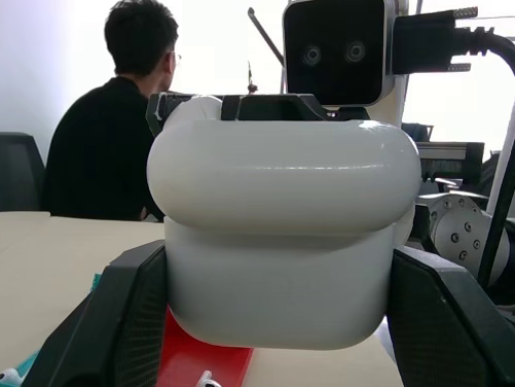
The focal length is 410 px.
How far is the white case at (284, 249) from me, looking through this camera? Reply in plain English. The camera sees the white case at (284, 249) at a depth of 8.3 centimeters.
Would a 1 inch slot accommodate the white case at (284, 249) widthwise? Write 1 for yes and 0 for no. 0
